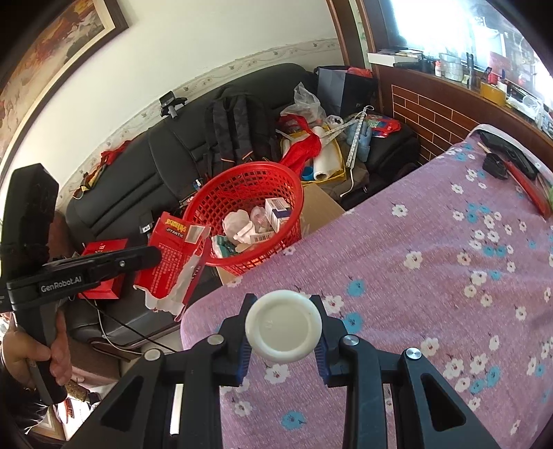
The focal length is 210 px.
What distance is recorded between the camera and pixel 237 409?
0.573 ft

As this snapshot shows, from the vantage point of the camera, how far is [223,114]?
2.455 ft

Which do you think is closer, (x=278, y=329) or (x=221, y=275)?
(x=278, y=329)

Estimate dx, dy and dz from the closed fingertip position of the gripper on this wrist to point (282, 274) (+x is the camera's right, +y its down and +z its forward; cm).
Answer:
(0.2, 0.2, 13.5)

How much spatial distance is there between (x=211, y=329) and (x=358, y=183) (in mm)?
713

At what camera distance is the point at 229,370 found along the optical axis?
67 mm

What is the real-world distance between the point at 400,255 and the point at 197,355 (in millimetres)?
245

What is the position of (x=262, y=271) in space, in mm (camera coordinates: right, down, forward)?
(-23, 36, 280)

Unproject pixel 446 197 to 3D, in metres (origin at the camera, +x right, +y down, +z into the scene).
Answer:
(0.263, -0.073, 0.256)

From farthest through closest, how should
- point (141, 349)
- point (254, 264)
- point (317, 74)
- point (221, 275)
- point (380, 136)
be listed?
point (141, 349) > point (317, 74) > point (380, 136) > point (221, 275) > point (254, 264)

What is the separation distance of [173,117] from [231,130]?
0.40 meters

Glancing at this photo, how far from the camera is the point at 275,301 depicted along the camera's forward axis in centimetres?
7.9

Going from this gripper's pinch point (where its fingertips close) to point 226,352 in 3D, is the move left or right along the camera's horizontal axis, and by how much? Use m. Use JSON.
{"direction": "left", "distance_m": 0.023}

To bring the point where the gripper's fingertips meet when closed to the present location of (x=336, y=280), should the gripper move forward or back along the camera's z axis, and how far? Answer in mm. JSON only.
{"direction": "forward", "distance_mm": 113}

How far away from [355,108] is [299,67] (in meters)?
0.41

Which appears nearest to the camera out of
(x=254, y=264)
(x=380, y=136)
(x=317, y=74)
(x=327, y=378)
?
(x=327, y=378)

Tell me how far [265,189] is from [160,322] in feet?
2.69

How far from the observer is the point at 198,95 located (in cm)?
97.4

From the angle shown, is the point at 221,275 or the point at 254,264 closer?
the point at 254,264

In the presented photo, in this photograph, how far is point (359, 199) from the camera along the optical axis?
2.635 feet

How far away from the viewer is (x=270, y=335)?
7.6 cm

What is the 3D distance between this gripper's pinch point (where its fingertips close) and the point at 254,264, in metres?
0.17

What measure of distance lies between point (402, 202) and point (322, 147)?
576 millimetres

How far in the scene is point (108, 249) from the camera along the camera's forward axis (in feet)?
3.02

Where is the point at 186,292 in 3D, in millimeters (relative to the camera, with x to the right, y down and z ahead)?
(-75, 39, 156)

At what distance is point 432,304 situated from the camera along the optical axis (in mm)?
187

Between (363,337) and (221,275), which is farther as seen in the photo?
(221,275)
